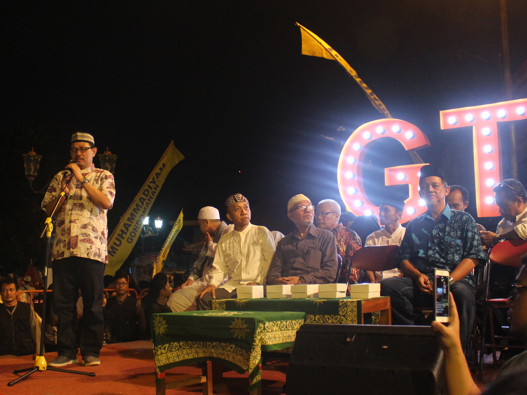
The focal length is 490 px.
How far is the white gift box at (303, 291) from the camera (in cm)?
395.7
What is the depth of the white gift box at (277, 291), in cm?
409.4
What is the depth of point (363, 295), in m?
3.713
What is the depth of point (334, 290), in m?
3.791
